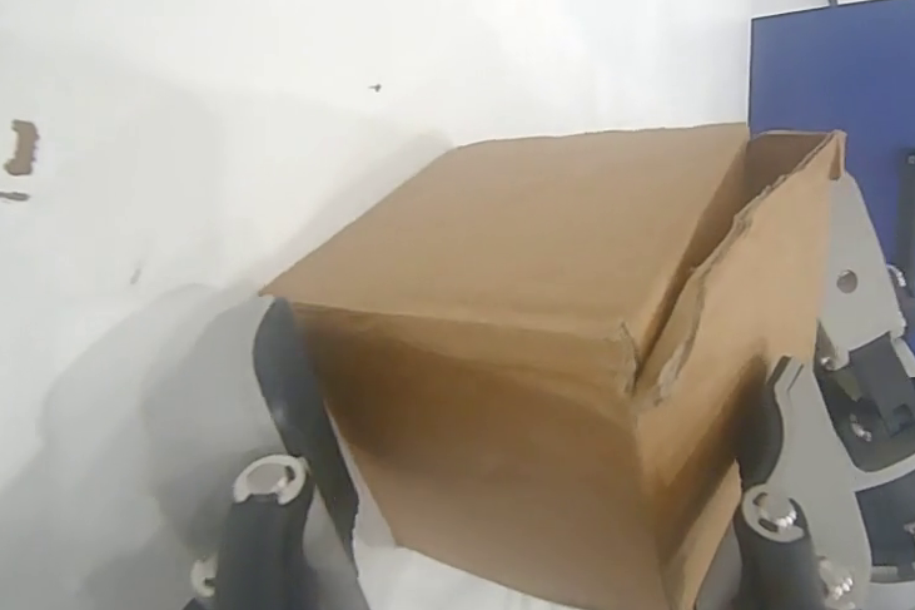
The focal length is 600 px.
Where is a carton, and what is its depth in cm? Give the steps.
Position in the image: (506, 261)
Edges: (298, 316), (748, 380)
Span in pixels = sqrt((748 - 298)**2 + (380 - 316)**2) = 455 px
True span ~ 8.6 cm
Distance from the camera = focal length * true span / span in pixels = 600 * 8.6 / 455 = 11.3 cm
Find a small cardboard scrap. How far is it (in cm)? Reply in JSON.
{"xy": [24, 152], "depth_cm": 8.5}
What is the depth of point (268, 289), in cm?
11.7
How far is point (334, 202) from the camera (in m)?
0.137
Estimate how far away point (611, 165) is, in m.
0.130
